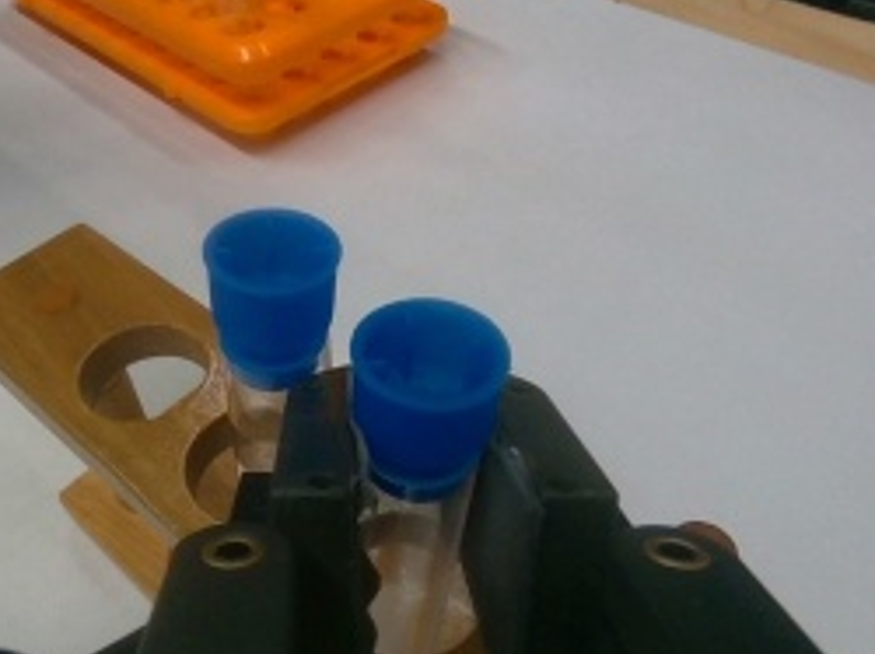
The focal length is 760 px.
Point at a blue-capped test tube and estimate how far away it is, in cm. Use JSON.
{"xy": [432, 351], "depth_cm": 7.9}
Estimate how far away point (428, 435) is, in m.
0.077
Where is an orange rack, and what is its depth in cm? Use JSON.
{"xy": [250, 50], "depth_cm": 28.5}
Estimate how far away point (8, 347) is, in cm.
14.0
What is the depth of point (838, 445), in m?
0.213
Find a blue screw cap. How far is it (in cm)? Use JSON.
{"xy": [271, 250], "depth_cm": 7.8}
